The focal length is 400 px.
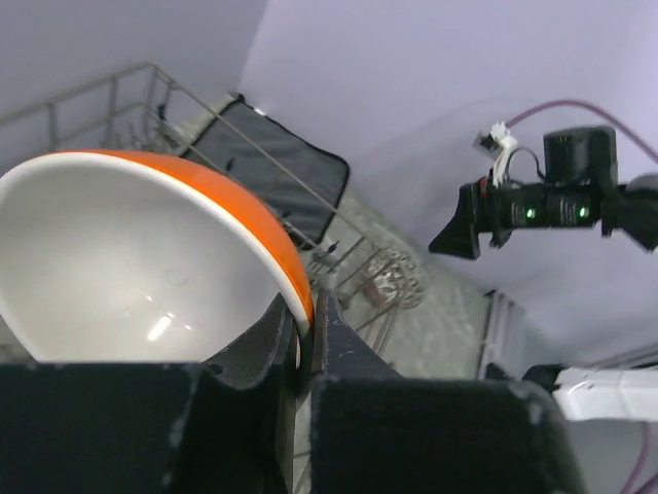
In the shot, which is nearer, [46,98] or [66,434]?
[66,434]

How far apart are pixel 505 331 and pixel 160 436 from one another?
0.904 metres

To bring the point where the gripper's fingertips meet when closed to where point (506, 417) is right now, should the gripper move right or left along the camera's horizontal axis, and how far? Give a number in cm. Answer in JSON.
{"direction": "right", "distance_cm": 2.0}

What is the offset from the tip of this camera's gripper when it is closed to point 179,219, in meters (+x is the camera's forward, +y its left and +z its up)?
(0.004, 0.051, 0.029)

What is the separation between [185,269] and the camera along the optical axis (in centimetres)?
16.8

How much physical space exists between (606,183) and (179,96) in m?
0.619

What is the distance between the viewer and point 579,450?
739 mm

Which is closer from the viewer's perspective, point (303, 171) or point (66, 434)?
point (66, 434)

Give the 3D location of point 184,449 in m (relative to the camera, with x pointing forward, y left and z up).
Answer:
(0.031, 0.011, -0.015)

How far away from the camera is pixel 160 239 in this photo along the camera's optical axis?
16.0cm

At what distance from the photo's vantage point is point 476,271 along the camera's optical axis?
891 millimetres

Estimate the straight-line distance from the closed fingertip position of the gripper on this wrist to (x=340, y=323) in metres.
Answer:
0.044

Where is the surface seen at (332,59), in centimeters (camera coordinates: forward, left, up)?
(72.6, -0.9, 34.5)

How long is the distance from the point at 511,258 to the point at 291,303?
824 mm

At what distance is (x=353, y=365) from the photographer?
0.079 metres

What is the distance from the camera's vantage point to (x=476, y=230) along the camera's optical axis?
1.737 ft

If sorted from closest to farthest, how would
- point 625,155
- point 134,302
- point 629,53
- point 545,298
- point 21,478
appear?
point 21,478
point 134,302
point 629,53
point 625,155
point 545,298

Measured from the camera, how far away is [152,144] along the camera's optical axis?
61.9 cm

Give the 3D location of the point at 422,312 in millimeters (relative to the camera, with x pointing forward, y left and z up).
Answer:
(756, -178, -118)

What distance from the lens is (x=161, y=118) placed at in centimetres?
57.2

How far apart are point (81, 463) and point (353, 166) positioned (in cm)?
84.2

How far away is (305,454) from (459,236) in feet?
1.709

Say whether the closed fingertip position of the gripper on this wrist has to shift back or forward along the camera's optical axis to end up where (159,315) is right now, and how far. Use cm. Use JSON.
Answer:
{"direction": "forward", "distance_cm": 2.3}

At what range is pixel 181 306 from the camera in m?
0.173

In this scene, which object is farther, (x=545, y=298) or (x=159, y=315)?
(x=545, y=298)

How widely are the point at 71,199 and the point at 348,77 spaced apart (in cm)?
68.4

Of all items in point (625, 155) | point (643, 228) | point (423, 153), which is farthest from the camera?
point (423, 153)
